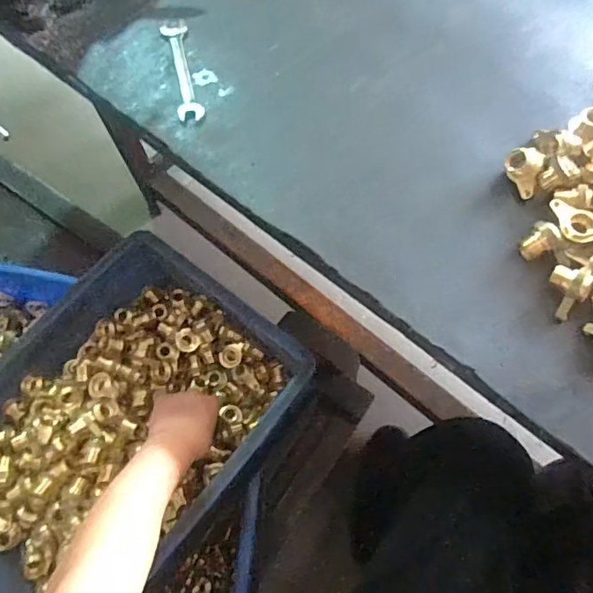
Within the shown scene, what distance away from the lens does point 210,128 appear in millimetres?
521

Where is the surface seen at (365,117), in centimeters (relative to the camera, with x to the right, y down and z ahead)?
(7.1, -18.4, 52.5)

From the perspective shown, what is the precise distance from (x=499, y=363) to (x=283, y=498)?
529mm

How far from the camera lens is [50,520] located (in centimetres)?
57.6

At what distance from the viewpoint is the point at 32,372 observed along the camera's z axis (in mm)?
644

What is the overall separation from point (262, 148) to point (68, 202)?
26.80 inches

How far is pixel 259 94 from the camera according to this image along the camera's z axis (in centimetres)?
53.3

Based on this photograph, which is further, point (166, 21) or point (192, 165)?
point (166, 21)

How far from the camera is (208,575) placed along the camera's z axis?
0.73 metres

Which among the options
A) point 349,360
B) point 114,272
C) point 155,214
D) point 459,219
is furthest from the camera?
point 155,214

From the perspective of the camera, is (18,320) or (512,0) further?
(18,320)

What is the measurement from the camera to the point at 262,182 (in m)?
0.49

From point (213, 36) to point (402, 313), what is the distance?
0.38m

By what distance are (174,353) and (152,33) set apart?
0.39 m

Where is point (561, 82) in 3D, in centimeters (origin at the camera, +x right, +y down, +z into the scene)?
(27.8, -22.4, 53.2)

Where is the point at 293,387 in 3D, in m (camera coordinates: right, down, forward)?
(-0.003, 0.102, 0.575)

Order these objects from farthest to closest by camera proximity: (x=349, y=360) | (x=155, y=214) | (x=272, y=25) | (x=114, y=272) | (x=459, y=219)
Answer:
1. (x=155, y=214)
2. (x=349, y=360)
3. (x=114, y=272)
4. (x=272, y=25)
5. (x=459, y=219)

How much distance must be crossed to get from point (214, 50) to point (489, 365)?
0.43 m

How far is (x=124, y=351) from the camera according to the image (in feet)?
2.23

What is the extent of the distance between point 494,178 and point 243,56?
0.30 meters

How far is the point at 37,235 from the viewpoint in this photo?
1.02 m

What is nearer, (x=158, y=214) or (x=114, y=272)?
(x=114, y=272)

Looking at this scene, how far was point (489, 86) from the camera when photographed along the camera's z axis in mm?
543
